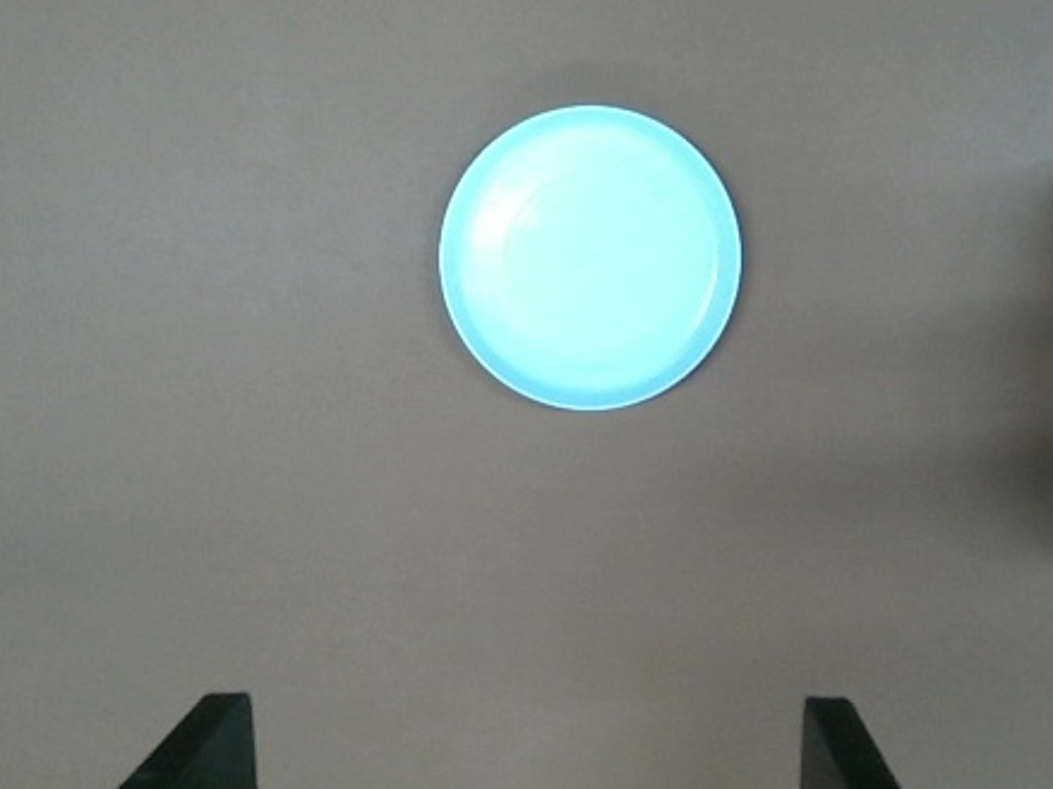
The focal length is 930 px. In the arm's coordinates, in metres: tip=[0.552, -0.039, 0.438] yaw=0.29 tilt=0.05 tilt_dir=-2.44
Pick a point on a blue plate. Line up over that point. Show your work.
Blue plate: pixel (591, 250)
Spot straight below the gripper: (603, 419)
Gap right in the image ≈ -0.004 m
Gap up in the image ≈ 0.108 m
Image right, in the arm's axes = (cos(yaw), sin(yaw)) = (cos(0.29), sin(0.29)) = (0.958, 0.286)
Image up, in the arm's axes = (-sin(yaw), cos(yaw)) = (-0.286, 0.958)
Move = gap right × image right + gap up × image up = -0.004 × (0.958, 0.286) + 0.108 × (-0.286, 0.958) = (-0.035, 0.102) m
New position = tip + move = (0.552, -0.039) + (-0.035, 0.102) = (0.517, 0.063) m
Length of the move = √((-0.035)² + 0.102²) = 0.108 m
Lined up before the move (within 0.02 m)? 0.108 ≥ 0.02, so no
